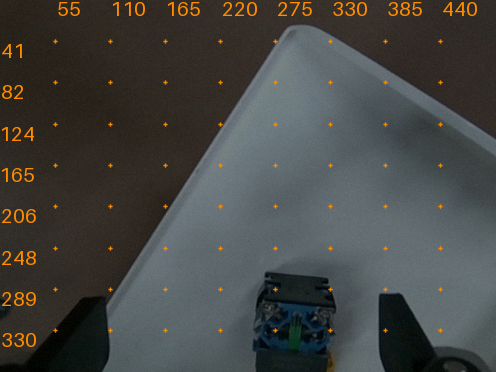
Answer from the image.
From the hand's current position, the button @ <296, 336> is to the right.
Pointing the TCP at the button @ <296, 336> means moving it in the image down.
